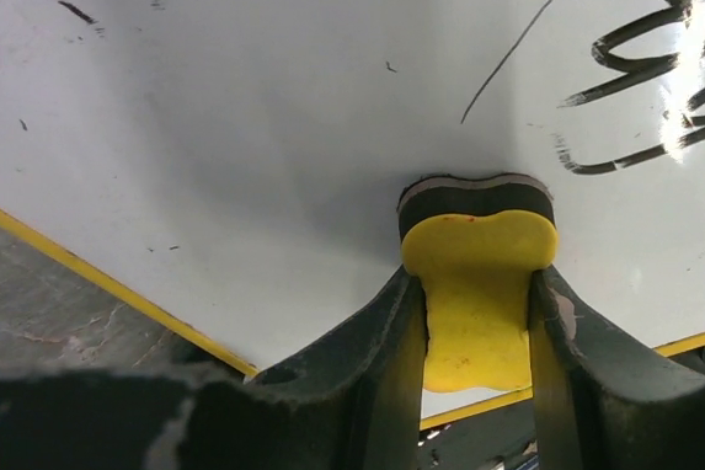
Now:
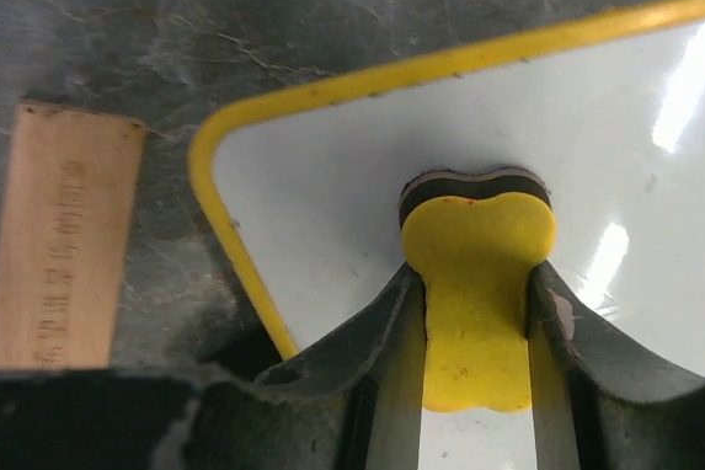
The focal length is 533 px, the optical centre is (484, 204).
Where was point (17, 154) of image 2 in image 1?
out of view
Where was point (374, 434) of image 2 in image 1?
on the gripper
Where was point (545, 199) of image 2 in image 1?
moved
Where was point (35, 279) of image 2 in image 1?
out of view
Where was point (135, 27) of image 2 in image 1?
out of view
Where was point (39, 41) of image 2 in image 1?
out of view
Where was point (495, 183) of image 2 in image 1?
moved
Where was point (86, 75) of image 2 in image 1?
out of view
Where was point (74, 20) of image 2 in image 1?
out of view
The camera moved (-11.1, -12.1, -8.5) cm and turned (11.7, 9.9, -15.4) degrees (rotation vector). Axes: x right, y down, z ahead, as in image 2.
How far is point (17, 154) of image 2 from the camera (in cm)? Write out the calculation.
Match in image 1: out of view, so can't triangulate
Estimated depth: about 12.0 cm
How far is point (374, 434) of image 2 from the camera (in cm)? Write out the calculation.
Match in image 1: it moves with the camera, so can't triangulate
Estimated depth: about 6.1 cm
